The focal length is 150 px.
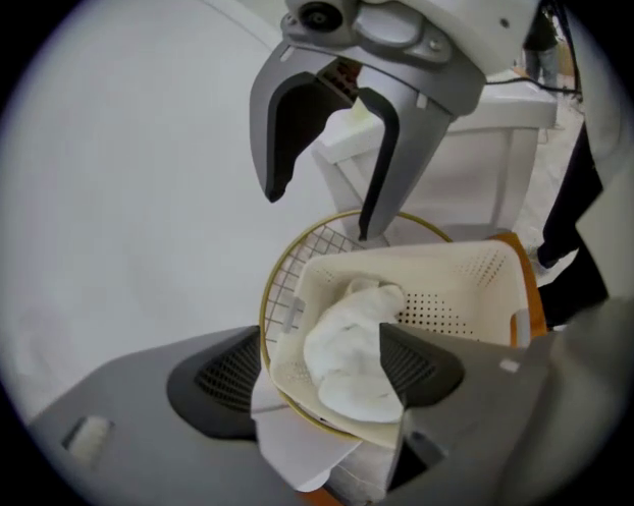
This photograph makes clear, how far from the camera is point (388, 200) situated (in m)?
0.098

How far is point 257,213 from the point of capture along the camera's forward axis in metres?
0.302

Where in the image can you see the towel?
(349,349)

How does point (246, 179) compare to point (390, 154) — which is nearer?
point (390, 154)

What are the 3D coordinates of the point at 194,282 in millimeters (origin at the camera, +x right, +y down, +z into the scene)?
(-226, 55, 237)

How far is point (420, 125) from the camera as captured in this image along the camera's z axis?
0.206ft

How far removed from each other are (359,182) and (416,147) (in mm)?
394

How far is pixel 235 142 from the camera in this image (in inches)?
9.58

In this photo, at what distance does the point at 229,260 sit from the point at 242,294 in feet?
0.260

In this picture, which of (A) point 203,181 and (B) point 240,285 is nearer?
(A) point 203,181

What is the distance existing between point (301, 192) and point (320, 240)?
0.129 meters

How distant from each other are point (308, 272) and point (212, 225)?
198 millimetres

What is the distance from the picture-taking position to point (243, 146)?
0.254 m

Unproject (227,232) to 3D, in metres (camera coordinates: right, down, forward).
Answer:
(-0.170, -0.039, 0.269)

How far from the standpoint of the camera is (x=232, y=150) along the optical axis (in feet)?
0.800

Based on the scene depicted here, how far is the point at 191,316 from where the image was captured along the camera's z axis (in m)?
0.234

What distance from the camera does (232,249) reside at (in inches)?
11.02

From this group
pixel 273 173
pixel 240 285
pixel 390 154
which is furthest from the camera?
pixel 240 285
